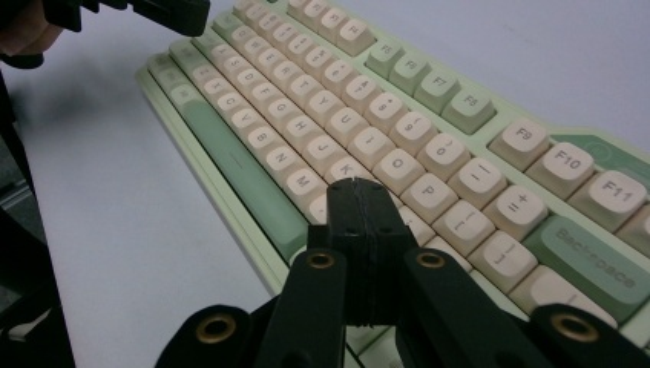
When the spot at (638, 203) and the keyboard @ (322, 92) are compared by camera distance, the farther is the keyboard @ (322, 92).
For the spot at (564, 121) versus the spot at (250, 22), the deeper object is the spot at (250, 22).
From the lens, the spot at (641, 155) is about fourteen centimetres away.
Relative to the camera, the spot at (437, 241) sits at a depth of thirteen centimetres.
